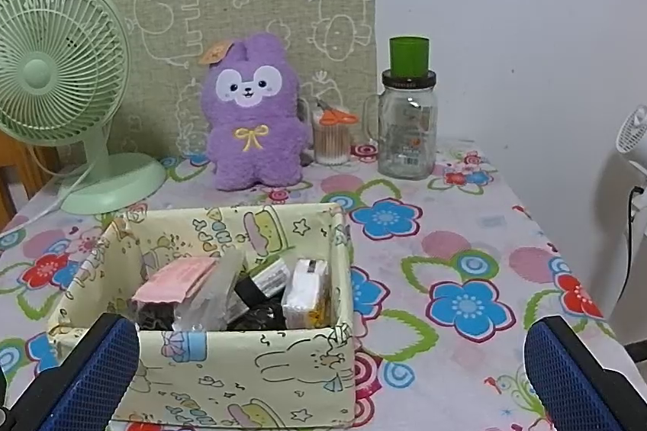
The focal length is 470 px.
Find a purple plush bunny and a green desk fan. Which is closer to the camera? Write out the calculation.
Purple plush bunny: at (251, 114), depth: about 61.2 cm
Green desk fan: at (53, 75), depth: about 46.4 cm
Comparison: 46.4 < 61.2
Answer: green desk fan
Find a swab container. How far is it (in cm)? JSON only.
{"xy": [332, 139], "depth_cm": 67.4}
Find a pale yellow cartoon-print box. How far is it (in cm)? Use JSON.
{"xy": [257, 368], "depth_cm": 25.9}
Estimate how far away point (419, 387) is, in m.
0.327
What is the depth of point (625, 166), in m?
0.804
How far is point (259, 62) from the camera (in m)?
0.642
